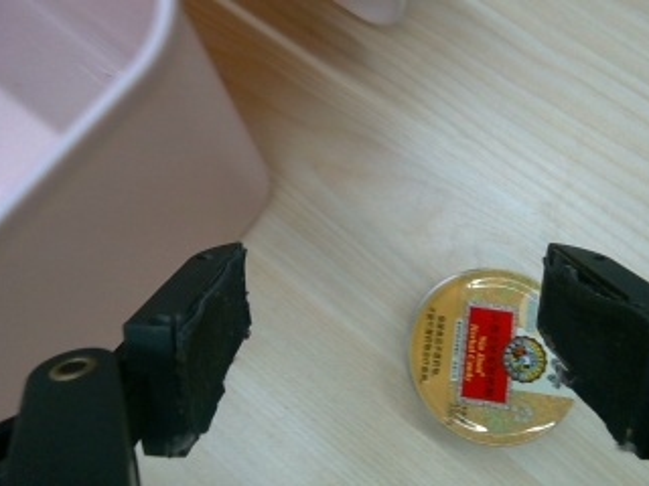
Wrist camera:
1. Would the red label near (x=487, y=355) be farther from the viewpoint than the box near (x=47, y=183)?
Yes.
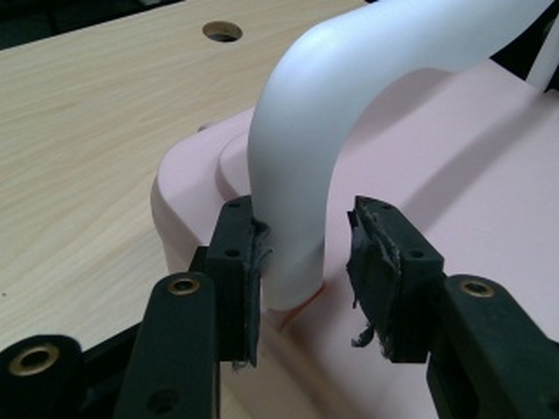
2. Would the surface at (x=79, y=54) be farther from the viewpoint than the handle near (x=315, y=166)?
Yes.
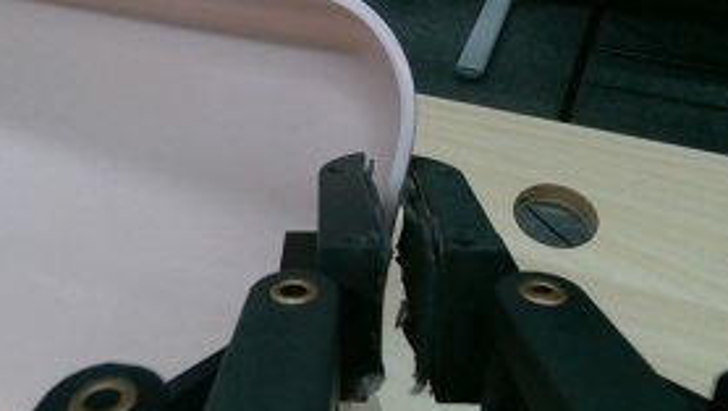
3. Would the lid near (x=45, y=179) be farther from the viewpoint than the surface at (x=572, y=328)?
Yes.
